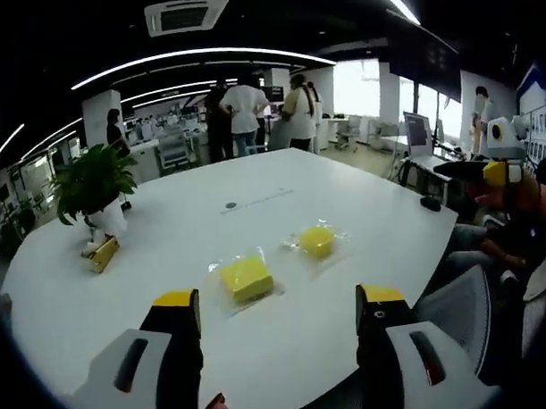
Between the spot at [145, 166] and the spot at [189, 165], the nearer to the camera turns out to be the spot at [145, 166].
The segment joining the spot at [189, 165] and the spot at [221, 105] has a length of 4.2 feet.
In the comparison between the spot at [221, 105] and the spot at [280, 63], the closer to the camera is the spot at [221, 105].
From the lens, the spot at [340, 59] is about 13.5 feet away.
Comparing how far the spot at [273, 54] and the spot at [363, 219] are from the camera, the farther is the spot at [273, 54].
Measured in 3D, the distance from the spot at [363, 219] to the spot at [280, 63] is 21.7 feet.
